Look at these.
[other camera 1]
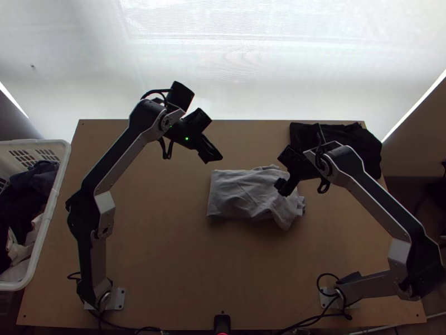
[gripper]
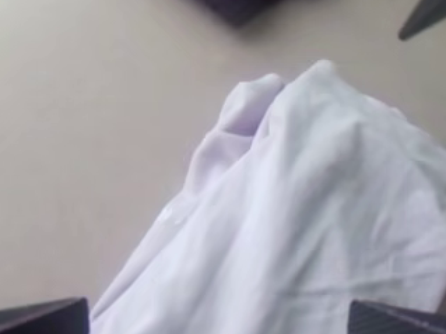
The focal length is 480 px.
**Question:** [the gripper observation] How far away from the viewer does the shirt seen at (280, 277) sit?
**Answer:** 0.260 meters

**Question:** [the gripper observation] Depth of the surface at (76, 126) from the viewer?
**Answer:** 0.340 meters

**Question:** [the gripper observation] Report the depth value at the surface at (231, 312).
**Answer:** 0.249 meters

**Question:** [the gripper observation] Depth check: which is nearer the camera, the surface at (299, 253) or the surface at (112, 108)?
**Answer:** the surface at (299, 253)

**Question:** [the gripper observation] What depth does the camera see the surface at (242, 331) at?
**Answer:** 0.243 meters

